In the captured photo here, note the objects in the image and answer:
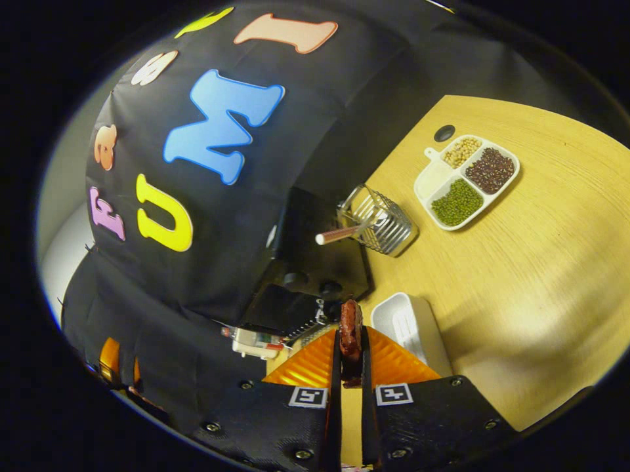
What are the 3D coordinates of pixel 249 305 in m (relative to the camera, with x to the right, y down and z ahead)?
(-0.139, 0.161, 0.400)

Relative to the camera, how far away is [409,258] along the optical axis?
0.294m

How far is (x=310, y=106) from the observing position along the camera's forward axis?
43.0 cm

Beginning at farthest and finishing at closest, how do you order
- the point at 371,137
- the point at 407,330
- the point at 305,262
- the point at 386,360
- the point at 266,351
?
the point at 266,351
the point at 371,137
the point at 305,262
the point at 407,330
the point at 386,360

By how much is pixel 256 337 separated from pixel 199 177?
57.0cm

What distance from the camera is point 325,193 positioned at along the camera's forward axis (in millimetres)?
569

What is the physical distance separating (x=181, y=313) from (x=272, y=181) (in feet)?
2.704

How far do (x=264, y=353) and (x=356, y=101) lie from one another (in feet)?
2.813

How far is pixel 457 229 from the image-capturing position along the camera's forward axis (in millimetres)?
225

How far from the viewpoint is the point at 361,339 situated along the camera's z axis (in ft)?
0.343

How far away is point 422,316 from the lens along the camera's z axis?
0.190 m

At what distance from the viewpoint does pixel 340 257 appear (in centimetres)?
35.2

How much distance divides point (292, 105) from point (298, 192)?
0.876 feet

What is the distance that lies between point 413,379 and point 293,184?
1.866 feet

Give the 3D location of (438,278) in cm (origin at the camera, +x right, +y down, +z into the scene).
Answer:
(15.4, 6.2, 22.8)

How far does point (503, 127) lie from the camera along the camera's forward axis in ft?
0.567

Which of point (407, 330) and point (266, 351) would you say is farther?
point (266, 351)

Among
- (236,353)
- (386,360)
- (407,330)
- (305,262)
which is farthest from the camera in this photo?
(236,353)

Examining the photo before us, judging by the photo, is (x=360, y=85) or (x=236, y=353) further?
(x=236, y=353)

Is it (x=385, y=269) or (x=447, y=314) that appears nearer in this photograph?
(x=447, y=314)

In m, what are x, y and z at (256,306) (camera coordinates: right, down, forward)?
(-0.127, 0.166, 0.411)

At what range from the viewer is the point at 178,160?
530mm

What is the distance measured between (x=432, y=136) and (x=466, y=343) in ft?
1.364
